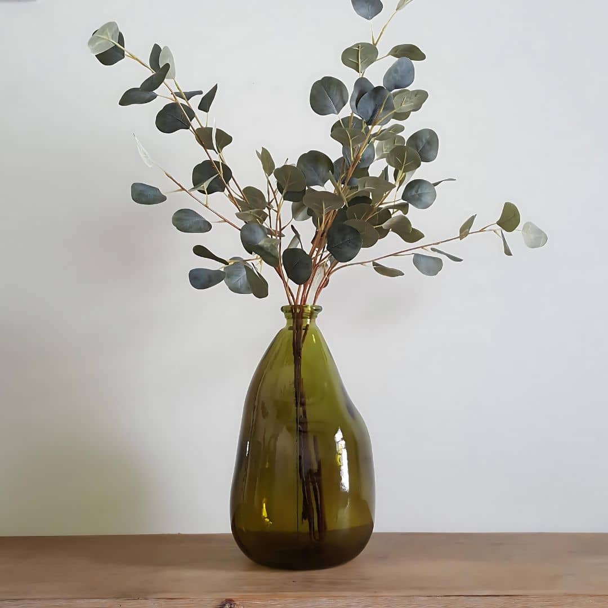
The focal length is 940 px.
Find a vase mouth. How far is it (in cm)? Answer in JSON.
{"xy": [302, 311], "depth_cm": 128.1}
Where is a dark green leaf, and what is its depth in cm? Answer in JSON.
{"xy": [190, 221], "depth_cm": 126.6}
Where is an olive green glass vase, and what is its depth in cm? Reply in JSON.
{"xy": [302, 456], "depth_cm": 122.1}
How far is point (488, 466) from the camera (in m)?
1.49
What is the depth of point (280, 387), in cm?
125.6
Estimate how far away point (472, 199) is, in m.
1.52
